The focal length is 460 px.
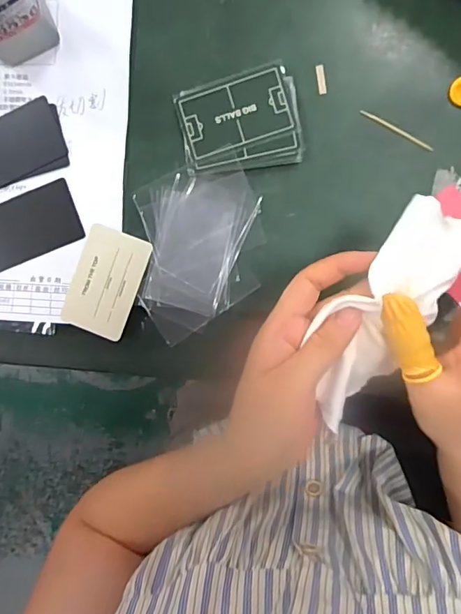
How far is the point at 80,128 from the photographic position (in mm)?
380

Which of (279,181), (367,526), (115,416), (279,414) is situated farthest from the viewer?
(115,416)

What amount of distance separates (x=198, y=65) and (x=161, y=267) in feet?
0.542

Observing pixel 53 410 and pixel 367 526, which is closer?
pixel 367 526

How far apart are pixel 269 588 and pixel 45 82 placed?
1.353 feet

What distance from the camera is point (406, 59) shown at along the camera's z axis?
13.84 inches

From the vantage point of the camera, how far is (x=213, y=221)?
0.363m

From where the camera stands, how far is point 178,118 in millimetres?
361

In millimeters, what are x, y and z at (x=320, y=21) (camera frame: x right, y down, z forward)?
(70, -222, 359)

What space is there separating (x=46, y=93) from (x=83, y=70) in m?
0.037

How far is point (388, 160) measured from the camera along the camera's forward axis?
358 mm

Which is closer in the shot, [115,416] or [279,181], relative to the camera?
[279,181]

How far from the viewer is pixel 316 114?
1.178 feet

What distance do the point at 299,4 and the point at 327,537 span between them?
39.9 centimetres

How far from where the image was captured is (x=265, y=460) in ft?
0.856

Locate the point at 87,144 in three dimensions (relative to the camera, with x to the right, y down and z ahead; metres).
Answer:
(-0.117, -0.133, 0.378)

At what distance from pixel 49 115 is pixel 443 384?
0.357 metres

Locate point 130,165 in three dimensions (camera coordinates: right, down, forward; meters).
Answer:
(-0.081, -0.115, 0.374)

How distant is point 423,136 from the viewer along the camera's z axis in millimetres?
354

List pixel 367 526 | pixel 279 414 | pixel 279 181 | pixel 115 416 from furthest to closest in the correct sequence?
1. pixel 115 416
2. pixel 279 181
3. pixel 367 526
4. pixel 279 414

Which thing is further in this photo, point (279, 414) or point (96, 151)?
point (96, 151)

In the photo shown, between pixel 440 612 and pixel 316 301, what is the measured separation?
0.591 feet

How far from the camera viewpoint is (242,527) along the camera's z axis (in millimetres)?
311
